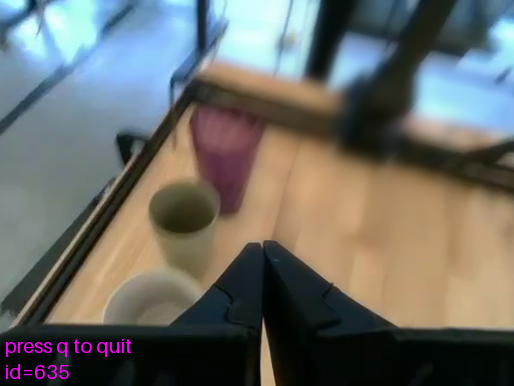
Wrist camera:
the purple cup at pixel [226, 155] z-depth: 42.3 cm
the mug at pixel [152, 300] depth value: 40.0 cm
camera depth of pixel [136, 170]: 59.1 cm
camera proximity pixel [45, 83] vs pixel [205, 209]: pixel [205, 209]
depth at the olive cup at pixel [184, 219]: 42.9 cm
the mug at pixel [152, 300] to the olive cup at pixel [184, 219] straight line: 10.4 cm
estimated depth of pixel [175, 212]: 41.2 cm
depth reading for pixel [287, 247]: 56.2 cm
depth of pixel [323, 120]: 73.3 cm
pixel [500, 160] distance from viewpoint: 70.2 cm
